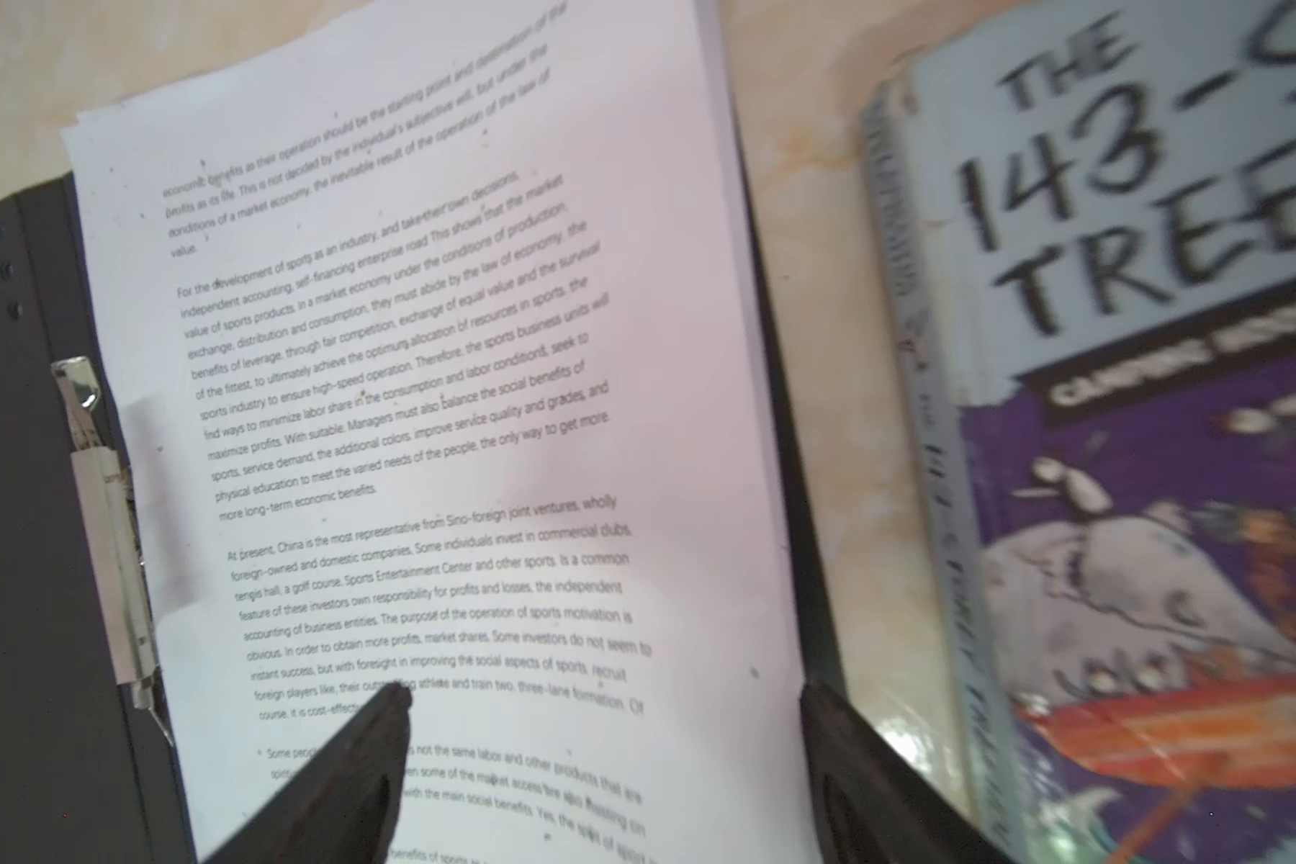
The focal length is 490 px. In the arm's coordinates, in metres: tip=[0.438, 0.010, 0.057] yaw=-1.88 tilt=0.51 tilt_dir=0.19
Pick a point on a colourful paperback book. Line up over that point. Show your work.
Colourful paperback book: at (1110, 448)
Where the gripper would land: (632, 624)
Gap right in the picture ≈ 0.094 m
Gap up in the picture ≈ 0.047 m
Picture right, in the arm's axes = (cos(yaw), sin(yaw)) = (cos(-1.88), sin(-1.88)) = (-0.304, -0.953)
Picture up, in the arm's axes = (-sin(yaw), cos(yaw)) = (0.953, -0.304)
Move = gap right * picture right + gap up * picture up = 0.094 * (-0.304, -0.953) + 0.047 * (0.953, -0.304) = (0.016, -0.104) m
Goal = tip + move = (0.438, 0.010) + (0.016, -0.104) = (0.454, -0.094) m
Length of the move = sqrt(0.016^2 + (-0.104)^2) = 0.105 m
Lined up already (within 0.02 m)? 0.105 >= 0.02, so no
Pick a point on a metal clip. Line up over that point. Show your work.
Metal clip: at (109, 523)
Where the gripper would land: (632, 624)
Gap right in the picture ≈ -0.161 m
Gap up in the picture ≈ 0.022 m
Picture right, in the arm's axes = (cos(yaw), sin(yaw)) = (cos(-1.88), sin(-1.88)) = (-0.304, -0.953)
Picture up, in the arm's axes = (-sin(yaw), cos(yaw)) = (0.953, -0.304)
Move = gap right * picture right + gap up * picture up = -0.161 * (-0.304, -0.953) + 0.022 * (0.953, -0.304) = (0.070, 0.147) m
Goal = tip + move = (0.438, 0.010) + (0.070, 0.147) = (0.508, 0.157) m
Length of the move = sqrt(0.070^2 + 0.147^2) = 0.163 m
Lined up already (within 0.02 m)? 0.163 >= 0.02, so no
